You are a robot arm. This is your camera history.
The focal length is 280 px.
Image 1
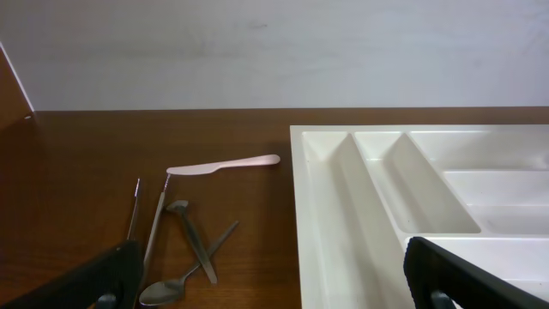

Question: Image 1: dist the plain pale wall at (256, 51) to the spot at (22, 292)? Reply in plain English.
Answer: Around 504 mm.

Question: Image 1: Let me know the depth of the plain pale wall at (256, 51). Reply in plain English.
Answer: The plain pale wall at (256, 51) sits about 572 mm away.

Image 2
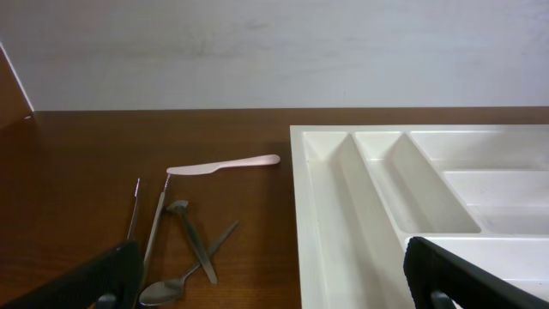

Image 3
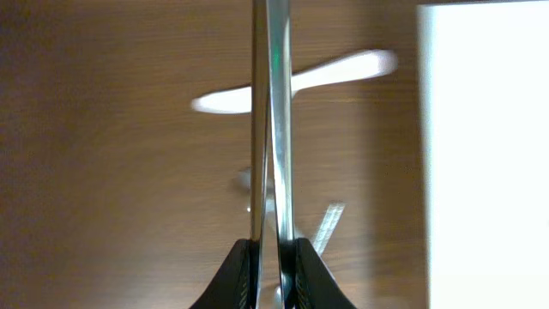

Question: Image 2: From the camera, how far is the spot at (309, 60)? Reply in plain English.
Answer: About 580 mm.

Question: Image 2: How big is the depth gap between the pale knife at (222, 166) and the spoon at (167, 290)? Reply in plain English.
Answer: Around 170 mm deeper.

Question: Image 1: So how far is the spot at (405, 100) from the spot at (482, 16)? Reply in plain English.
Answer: Approximately 203 mm.

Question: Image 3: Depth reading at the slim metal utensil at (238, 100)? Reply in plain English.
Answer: The depth is 259 mm.

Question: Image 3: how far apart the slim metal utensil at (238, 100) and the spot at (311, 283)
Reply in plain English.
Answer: 216 mm or so.

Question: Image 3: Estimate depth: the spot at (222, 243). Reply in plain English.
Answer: Maybe 270 mm.

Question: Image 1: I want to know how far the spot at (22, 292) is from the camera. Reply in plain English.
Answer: It's 264 mm away.

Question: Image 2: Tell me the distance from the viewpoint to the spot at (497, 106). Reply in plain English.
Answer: 620 mm or so.

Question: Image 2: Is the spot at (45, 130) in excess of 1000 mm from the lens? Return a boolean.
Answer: false

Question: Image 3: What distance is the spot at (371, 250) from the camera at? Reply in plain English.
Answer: About 277 mm.

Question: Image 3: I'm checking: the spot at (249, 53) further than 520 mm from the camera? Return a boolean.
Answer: false

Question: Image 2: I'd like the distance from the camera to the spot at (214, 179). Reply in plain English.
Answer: Depth: 408 mm.

